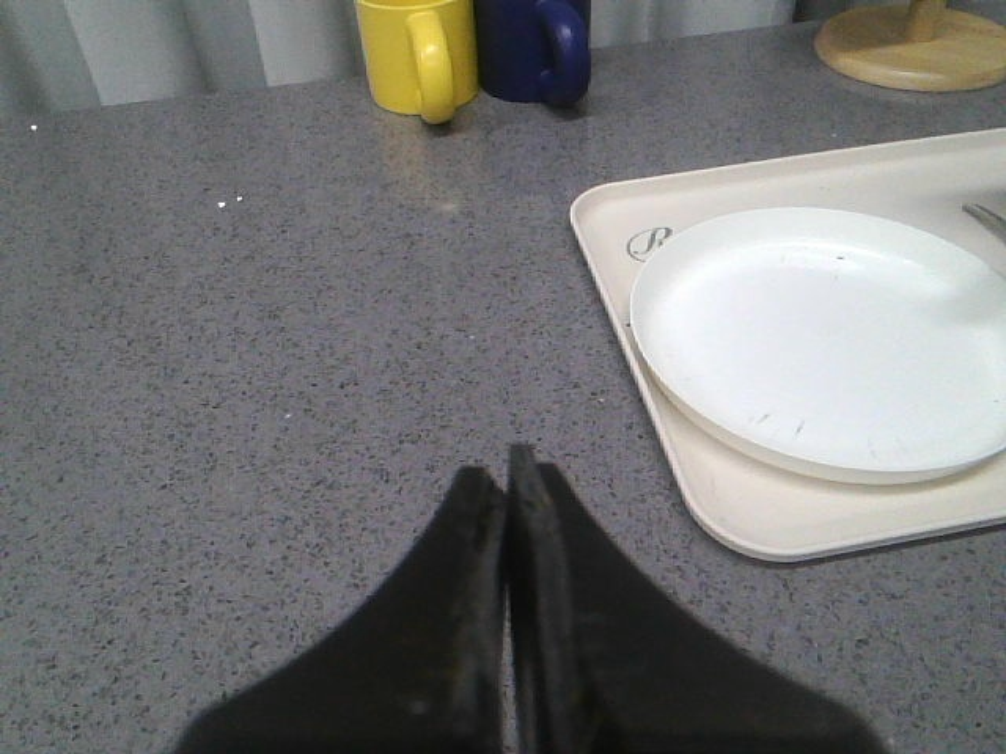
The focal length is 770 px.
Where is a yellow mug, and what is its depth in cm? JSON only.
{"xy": [417, 40], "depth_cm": 52.8}
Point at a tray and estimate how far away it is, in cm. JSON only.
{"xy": [766, 511], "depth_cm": 31.0}
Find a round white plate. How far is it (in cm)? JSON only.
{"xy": [829, 341], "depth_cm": 37.7}
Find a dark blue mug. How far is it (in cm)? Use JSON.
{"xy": [532, 40], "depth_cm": 55.8}
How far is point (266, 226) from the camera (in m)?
0.488
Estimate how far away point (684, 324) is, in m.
0.392
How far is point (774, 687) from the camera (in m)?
0.064
